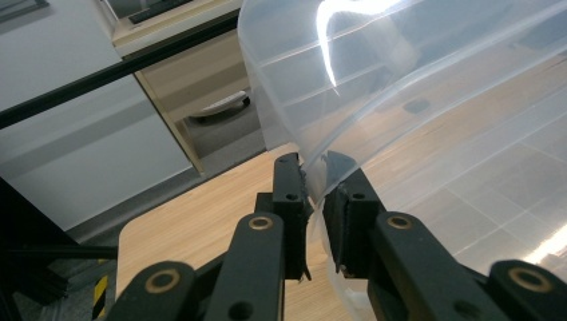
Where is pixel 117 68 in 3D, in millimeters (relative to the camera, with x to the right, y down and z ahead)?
(-541, -295, 933)

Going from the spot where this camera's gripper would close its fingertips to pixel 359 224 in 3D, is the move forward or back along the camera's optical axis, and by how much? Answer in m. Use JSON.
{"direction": "back", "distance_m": 0.033}

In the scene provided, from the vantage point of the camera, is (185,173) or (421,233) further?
(185,173)

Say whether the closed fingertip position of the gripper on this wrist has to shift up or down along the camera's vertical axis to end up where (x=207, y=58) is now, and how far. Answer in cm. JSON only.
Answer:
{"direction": "up", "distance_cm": 48.7}

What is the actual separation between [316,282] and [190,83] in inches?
50.02

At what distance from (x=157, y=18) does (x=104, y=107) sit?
46.3 centimetres

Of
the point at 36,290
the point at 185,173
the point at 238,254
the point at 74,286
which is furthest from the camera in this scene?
the point at 185,173

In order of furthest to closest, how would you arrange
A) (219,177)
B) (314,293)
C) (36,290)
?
(36,290), (219,177), (314,293)

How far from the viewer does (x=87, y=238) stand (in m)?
1.476

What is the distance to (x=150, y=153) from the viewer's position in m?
1.437

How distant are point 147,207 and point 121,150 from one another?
33.5 cm

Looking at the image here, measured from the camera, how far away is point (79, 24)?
1.089 m

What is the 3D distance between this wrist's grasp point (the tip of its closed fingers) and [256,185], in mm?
364

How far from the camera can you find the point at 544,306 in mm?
49

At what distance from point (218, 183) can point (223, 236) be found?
0.116 metres

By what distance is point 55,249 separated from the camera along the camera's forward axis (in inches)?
45.38

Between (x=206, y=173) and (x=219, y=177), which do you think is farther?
(x=206, y=173)

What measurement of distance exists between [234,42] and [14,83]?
882 millimetres

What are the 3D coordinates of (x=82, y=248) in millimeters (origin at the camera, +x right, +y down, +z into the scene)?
(-844, 369, 1204)

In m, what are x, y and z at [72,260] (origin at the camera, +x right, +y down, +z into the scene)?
(-1.004, 0.476, 1.368)

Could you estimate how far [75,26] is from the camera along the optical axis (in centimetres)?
108.7

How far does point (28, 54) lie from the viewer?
3.519 feet

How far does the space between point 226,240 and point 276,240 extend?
1.177ft

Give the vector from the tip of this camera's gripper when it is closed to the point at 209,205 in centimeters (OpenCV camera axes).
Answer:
(-13.0, 6.5, 35.3)

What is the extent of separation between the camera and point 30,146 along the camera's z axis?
1216 millimetres

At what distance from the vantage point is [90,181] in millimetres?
1386
